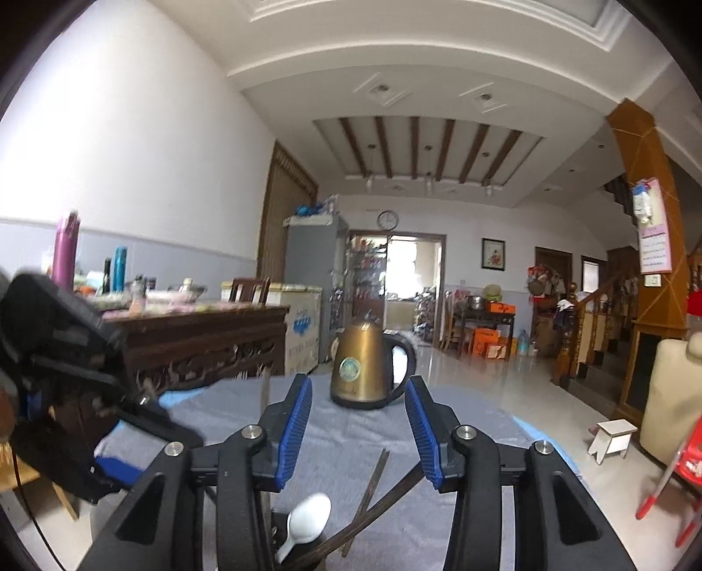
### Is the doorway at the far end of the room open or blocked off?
The doorway is open, with a bright room visible beyond it.

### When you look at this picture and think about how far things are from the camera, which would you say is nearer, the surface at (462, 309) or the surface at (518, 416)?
surface at (518, 416)

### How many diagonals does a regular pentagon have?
A regular pentagon has five diagonals.

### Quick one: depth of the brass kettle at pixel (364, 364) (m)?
0.60

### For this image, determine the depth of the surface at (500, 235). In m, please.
4.24

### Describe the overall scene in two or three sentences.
A wide-angle view shows a spacious home interior with pale walls, a high decorated ceiling and a shiny tiled floor. In the foreground, a two-fingered black gripper with blue pads reaches over a table covered in a grey cloth. Dark wooden furniture lines the left side, and a staircase rises on the right.

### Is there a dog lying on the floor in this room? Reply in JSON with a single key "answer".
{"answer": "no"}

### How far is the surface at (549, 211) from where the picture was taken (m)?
3.96

